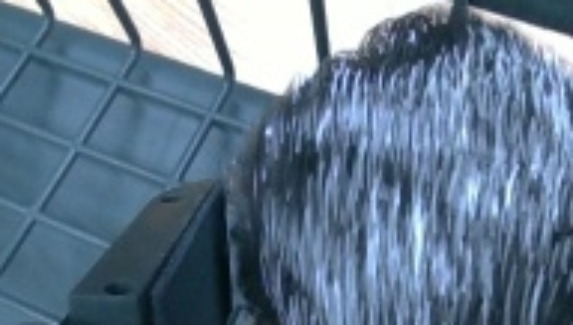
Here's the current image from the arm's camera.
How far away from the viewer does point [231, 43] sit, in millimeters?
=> Approximately 231 millimeters.
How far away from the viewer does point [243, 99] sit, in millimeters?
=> Approximately 182 millimeters.
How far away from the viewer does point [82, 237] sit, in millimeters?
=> Approximately 173 millimeters.
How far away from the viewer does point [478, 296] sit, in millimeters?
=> Approximately 74 millimeters.
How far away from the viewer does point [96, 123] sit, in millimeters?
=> Approximately 182 millimeters.
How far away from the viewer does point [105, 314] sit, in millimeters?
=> Approximately 70 millimeters.
